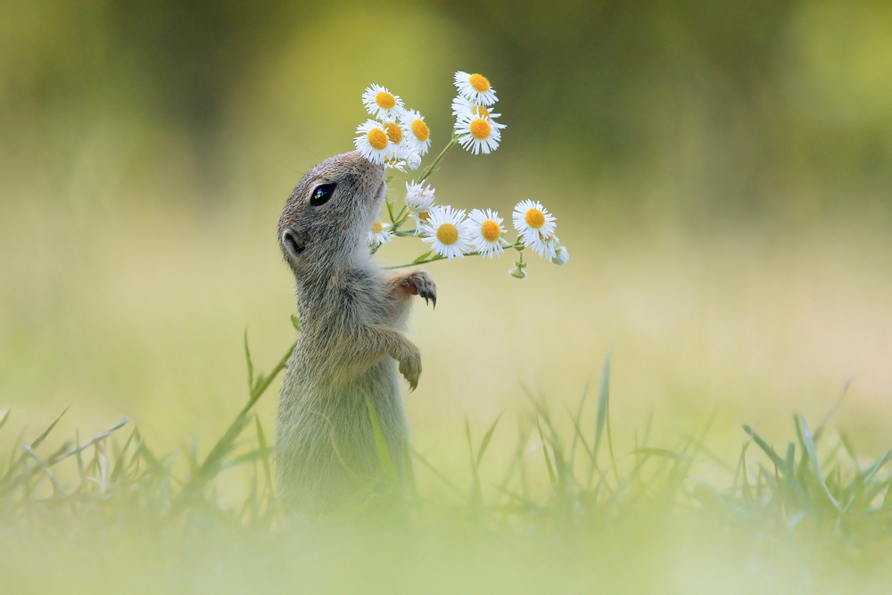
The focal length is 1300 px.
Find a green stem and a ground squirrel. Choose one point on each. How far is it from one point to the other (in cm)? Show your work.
Green stem: pixel (438, 257), depth ≈ 56.0 cm
Ground squirrel: pixel (341, 339), depth ≈ 58.5 cm
Offset across the image ≈ 5.7 cm
Depth offset = 58.5 − 56.0 = 2.5 cm
Straight-line distance = √(offset across the image² + depth offset²) = √(5.7² + 2.5²) = 6.2 cm
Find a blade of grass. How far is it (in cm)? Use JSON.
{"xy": [815, 462], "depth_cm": 52.9}
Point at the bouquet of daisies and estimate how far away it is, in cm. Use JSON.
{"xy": [419, 202], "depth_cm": 57.3}
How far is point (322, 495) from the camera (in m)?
0.578
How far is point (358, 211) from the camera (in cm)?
60.5
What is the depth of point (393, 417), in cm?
59.8
